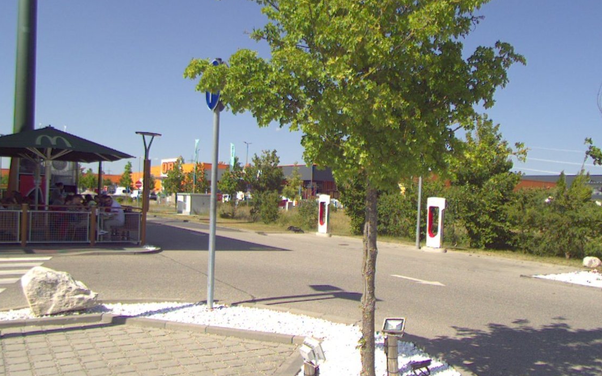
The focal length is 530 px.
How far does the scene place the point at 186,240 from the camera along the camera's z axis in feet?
53.4

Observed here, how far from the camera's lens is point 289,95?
3.87 metres

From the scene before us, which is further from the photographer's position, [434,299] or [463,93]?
[434,299]

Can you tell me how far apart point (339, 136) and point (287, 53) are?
2.11 ft

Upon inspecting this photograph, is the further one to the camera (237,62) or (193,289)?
(193,289)

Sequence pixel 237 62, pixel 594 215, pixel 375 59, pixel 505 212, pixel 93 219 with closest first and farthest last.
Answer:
1. pixel 375 59
2. pixel 237 62
3. pixel 93 219
4. pixel 594 215
5. pixel 505 212

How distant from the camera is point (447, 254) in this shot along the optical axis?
16.5m

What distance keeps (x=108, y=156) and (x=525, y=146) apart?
50.0ft

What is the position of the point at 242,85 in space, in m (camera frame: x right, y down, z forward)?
(-0.41, -0.68, 3.66)

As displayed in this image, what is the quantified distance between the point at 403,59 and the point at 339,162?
892 millimetres

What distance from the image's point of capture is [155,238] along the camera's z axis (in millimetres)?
16302

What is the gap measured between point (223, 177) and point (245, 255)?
61660 millimetres

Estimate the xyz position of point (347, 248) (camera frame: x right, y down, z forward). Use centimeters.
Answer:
(144, 186, 1666)

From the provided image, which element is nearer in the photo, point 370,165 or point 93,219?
point 370,165

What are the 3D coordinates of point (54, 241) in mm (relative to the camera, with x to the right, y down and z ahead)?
(-6221, 1307, 13154)

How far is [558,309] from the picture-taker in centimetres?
779

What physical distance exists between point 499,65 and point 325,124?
4.83 feet

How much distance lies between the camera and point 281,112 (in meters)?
4.05

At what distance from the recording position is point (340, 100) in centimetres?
334

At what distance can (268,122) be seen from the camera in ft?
11.9

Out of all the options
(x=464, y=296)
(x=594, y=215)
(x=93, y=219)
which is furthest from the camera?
(x=594, y=215)

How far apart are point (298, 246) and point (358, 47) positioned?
1371cm

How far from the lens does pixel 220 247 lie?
1463 cm
